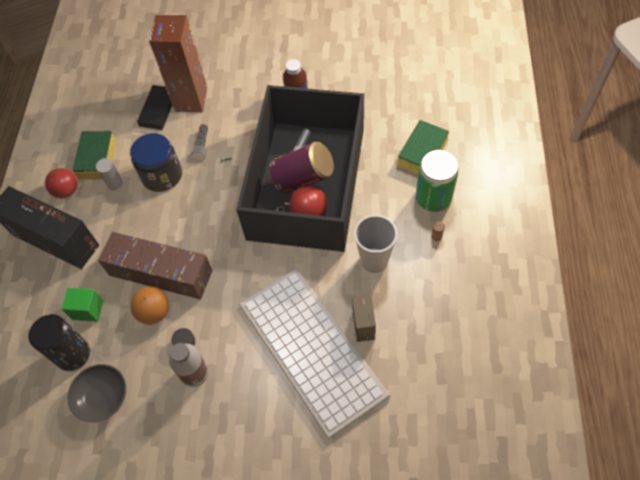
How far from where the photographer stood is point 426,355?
1.211 metres

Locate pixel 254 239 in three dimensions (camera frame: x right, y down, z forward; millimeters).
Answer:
(-129, -1, 1331)

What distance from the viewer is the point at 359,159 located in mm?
1421

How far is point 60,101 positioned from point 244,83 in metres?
0.423

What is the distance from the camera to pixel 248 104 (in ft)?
4.949

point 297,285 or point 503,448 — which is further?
point 297,285

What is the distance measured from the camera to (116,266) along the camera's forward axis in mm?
1258

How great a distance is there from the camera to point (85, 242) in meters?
1.304

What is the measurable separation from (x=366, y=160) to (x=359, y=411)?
1.749 ft

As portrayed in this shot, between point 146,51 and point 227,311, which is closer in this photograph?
point 227,311

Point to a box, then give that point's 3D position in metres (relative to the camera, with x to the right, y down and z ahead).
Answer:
(155, 109), at (-0.363, -0.288, 1.489)

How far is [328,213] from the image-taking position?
135.9 cm

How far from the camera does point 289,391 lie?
119.3cm

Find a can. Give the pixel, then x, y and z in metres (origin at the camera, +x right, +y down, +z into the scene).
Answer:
(301, 167), at (-0.035, -0.138, 1.284)

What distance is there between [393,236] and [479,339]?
243mm

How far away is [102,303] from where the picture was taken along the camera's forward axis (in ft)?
4.229

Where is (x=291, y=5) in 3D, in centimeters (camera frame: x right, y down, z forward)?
(-7.0, -57.4, 165.0)

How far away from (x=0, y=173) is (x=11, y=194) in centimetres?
103.7

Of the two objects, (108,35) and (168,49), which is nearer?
(168,49)
